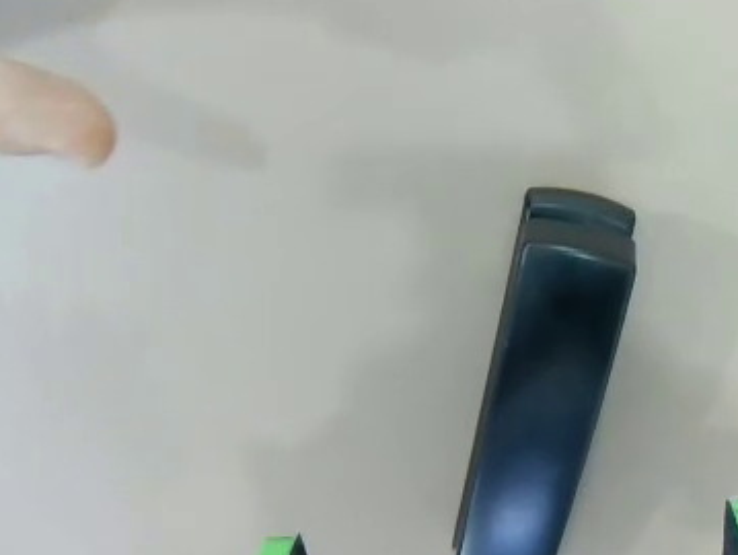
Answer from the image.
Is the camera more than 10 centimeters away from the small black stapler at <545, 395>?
Yes.
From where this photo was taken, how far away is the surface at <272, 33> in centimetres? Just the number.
22.6
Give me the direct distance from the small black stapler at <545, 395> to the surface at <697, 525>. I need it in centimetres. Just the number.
9.6
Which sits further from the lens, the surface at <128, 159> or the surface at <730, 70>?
surface at <128, 159>
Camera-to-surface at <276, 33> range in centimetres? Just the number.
22.5
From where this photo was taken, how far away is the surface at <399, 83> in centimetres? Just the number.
22.0
